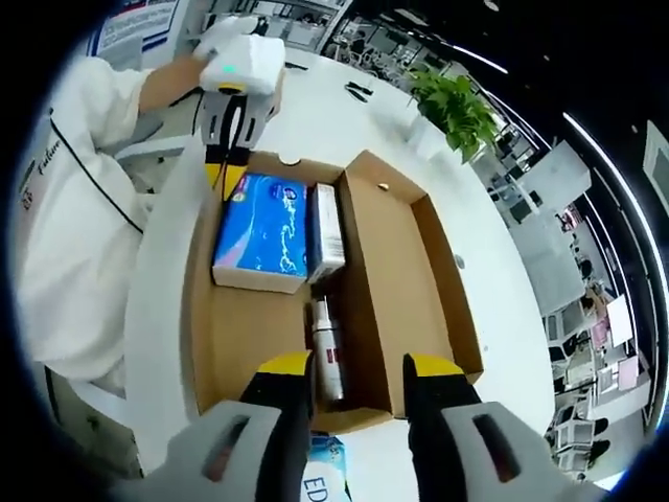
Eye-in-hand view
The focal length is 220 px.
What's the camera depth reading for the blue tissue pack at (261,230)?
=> ~0.216 m
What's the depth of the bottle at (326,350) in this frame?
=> ~0.215 m
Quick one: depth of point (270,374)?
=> ~0.077 m
